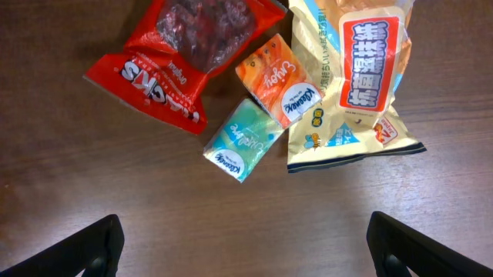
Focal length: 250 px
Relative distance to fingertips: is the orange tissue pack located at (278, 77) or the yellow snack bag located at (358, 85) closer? the orange tissue pack
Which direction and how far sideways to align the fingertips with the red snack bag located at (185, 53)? 55 mm left
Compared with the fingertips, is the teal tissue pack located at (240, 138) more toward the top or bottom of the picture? top
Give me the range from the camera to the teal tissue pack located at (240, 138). 249 mm
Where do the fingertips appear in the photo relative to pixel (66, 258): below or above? above
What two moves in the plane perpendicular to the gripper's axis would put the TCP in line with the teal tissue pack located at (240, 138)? 6 mm left, 37 mm down
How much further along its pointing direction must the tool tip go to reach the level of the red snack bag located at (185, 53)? 164 mm
